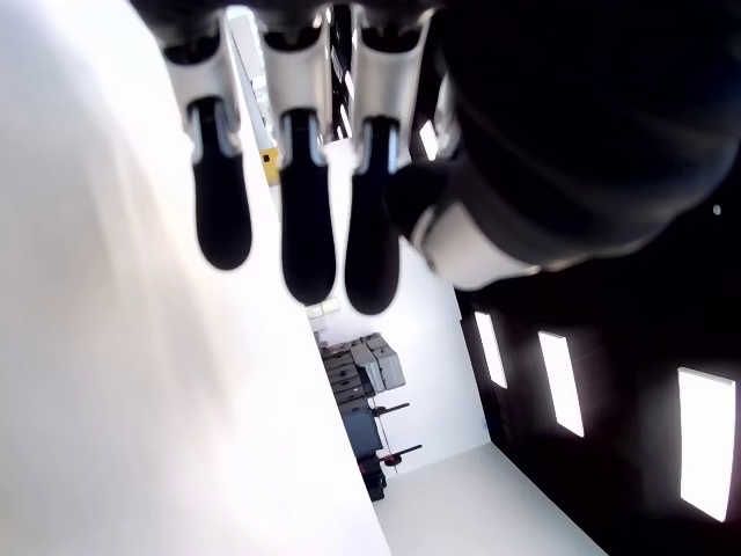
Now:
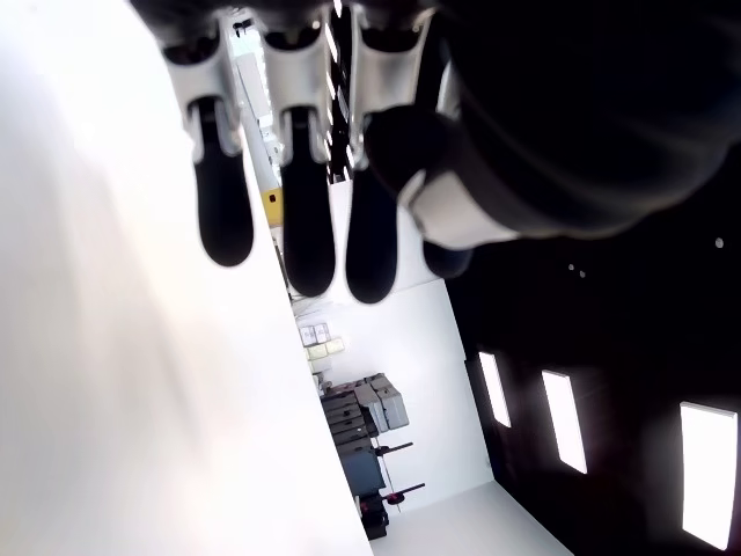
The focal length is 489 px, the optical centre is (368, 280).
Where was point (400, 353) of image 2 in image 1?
[395, 313]
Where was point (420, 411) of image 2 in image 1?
[416, 371]
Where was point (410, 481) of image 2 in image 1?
[407, 442]
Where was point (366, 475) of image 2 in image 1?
[363, 436]
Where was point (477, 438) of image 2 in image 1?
[473, 399]
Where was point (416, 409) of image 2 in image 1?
[412, 369]
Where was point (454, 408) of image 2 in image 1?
[450, 368]
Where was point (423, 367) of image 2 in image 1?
[419, 327]
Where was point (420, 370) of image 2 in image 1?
[416, 329]
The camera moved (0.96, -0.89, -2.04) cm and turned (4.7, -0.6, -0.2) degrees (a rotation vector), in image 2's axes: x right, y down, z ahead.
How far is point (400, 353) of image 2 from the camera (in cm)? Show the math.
In image 1: (395, 313)
Lens distortion: small
Without the rotation = (395, 313) rotated by (-4.7, 0.6, 0.2) degrees = (400, 354)
Disparity in y = 354 - 353 = 1 px, too small to triangulate
Depth by eye ~ 430.9 cm
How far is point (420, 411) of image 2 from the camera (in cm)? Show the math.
In image 1: (416, 371)
Lens distortion: small
Without the rotation = (416, 371) rotated by (-4.7, 0.6, 0.2) degrees = (422, 414)
Disparity in y = 414 - 411 = 3 px, too small to triangulate
Depth by eye ~ 431.8 cm
